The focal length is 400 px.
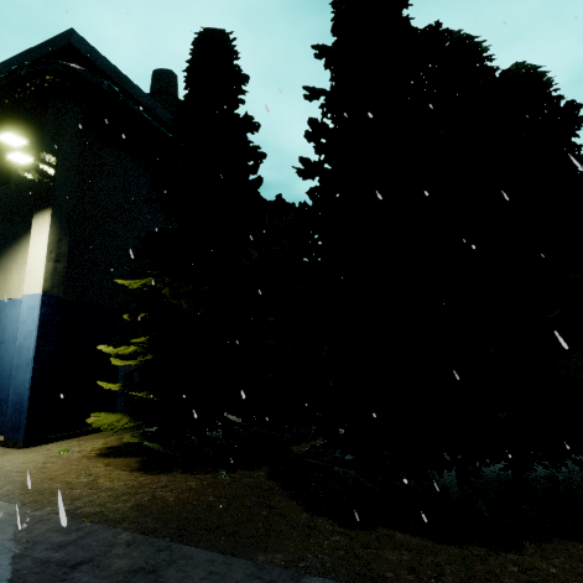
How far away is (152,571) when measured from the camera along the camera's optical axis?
545 centimetres

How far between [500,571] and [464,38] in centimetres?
1317

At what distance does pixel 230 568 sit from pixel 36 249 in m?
13.2

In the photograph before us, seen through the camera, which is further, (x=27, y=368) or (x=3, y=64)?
(x=3, y=64)

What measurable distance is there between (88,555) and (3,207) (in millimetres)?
15744

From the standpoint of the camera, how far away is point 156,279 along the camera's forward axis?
13532mm

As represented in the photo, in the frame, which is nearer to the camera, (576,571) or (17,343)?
(576,571)

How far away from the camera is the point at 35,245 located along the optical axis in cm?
1392

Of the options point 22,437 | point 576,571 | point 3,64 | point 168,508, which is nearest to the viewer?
point 576,571

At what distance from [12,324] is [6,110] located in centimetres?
1042

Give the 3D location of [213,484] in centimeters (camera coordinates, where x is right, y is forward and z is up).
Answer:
(-194, 966, -457)

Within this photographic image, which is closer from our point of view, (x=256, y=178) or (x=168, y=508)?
(x=168, y=508)

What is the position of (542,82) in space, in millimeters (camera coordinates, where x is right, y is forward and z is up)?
(8978, 14930, 7665)

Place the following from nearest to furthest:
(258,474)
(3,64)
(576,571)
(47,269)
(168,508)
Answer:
(576,571), (168,508), (258,474), (47,269), (3,64)

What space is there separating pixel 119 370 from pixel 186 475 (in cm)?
919

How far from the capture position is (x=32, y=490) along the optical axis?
345 inches

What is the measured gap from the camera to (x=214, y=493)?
905cm

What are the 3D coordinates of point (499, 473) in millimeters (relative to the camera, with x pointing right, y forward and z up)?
(5345, 11414, -4709)

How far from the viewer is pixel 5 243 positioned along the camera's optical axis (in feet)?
50.3

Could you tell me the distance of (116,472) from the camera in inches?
409

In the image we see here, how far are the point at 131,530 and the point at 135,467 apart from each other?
13.9 feet

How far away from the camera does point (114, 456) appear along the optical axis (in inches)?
473

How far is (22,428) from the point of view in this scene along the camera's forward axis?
12731 mm
